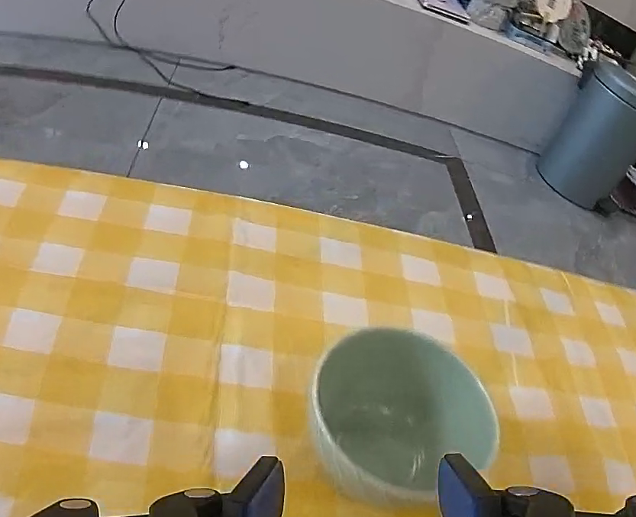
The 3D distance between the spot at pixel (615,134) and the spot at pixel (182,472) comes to 1.5 m.
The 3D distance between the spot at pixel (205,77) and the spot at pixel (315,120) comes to 0.3 m.
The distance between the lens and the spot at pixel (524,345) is 0.4 m.
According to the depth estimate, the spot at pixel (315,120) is 1.4 m from the camera.
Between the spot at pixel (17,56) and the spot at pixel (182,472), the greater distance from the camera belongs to the spot at pixel (17,56).
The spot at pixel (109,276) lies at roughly 0.3 m from the camera.
